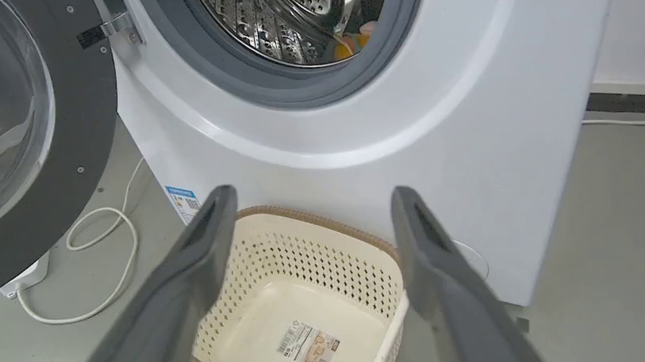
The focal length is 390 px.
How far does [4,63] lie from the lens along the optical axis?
0.377 metres

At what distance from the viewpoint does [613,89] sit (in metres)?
0.811

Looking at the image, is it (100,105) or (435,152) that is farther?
(100,105)

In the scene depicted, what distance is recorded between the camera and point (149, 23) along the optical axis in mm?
480

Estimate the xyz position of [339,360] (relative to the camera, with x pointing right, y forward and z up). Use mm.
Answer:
(23, 552, -254)

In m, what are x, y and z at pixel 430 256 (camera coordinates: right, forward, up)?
(0.024, 0.089, -0.017)

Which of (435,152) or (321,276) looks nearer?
(435,152)

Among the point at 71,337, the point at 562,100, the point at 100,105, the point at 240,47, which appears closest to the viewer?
the point at 562,100

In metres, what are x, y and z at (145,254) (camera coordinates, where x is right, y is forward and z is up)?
(-0.365, 0.782, -0.152)

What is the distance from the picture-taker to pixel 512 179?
40.6 cm

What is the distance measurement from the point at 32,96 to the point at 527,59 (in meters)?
0.494

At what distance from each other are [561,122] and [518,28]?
0.313ft

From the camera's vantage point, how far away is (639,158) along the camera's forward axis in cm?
73.9

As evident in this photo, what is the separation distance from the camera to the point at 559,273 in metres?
0.600

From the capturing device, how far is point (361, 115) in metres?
0.448

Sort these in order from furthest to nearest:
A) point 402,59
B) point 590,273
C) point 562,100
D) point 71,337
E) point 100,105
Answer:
point 71,337, point 590,273, point 100,105, point 402,59, point 562,100

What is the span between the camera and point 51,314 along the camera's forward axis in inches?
27.99

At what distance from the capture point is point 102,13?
1.502ft

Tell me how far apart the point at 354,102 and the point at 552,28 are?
201mm

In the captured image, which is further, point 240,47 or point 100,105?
point 240,47

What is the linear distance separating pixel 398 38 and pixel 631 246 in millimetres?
523

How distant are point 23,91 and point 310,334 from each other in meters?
0.488

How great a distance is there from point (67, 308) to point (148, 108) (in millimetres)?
449
